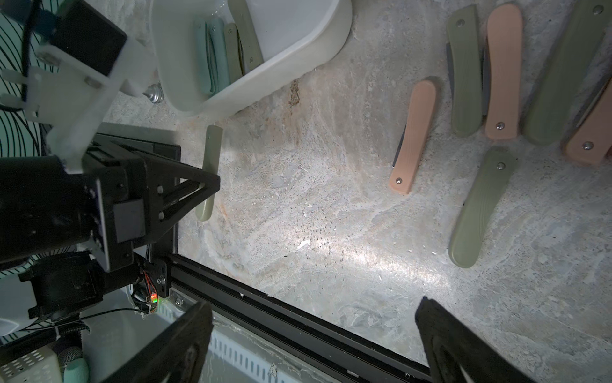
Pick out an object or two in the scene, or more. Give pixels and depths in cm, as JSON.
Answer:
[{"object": "desk", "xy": [421, 233], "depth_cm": 21.5}, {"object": "pink knife", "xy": [414, 139], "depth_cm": 20.7}]

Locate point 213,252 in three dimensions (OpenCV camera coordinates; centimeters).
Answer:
(-15.1, 9.1, 33.5)

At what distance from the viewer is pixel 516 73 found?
170 millimetres

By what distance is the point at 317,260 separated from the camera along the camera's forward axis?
0.265 meters

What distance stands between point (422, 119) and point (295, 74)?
0.137 meters

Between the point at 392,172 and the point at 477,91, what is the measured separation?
9.3 centimetres

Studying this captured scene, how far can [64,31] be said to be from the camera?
128mm

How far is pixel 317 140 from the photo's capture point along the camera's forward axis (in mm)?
250

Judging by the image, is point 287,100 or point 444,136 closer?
point 444,136

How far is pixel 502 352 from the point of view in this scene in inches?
7.79

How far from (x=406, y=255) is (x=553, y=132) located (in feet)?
0.492

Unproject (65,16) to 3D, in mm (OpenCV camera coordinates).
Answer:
(-145, -95, 127)

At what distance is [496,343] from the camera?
0.652 feet

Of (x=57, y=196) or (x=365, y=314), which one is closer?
(x=57, y=196)

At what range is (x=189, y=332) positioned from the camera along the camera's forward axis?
80mm

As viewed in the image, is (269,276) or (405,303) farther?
(269,276)

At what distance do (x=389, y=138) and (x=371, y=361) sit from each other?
23.5 cm

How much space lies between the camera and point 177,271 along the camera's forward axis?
1.234ft
